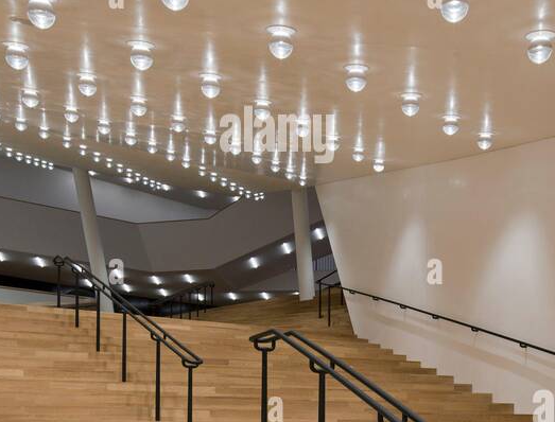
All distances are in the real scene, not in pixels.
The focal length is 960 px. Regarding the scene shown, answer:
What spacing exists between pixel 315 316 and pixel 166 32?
32.1 ft

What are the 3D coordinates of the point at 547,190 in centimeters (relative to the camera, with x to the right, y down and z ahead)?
(297, -23, 1061)

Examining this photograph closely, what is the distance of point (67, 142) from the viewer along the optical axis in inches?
540

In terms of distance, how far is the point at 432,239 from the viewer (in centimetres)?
1274

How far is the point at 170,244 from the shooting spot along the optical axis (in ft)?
74.1

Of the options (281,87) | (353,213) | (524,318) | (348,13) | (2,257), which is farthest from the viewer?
(2,257)

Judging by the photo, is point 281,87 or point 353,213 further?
point 353,213

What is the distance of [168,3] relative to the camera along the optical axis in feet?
20.4

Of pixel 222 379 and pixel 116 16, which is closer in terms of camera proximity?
pixel 116 16

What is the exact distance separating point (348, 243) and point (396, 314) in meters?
1.65

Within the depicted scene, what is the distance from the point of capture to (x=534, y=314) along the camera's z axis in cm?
1075

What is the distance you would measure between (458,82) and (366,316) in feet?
22.3

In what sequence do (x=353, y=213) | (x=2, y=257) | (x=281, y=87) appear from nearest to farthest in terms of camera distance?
(x=281, y=87) < (x=353, y=213) < (x=2, y=257)

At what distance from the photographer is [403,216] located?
44.2ft

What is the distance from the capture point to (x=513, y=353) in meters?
11.1

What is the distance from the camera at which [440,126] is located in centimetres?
1040

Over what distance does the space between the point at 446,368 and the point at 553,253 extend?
8.65 ft

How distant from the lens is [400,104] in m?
9.44

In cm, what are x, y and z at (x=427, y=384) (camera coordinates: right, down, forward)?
(185, 213, 1193)

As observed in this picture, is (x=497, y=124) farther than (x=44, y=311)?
No

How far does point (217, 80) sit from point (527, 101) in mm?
2941

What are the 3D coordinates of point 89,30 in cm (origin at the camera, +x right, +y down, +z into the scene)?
(-145, -140, 741)

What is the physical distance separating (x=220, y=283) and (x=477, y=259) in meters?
12.9
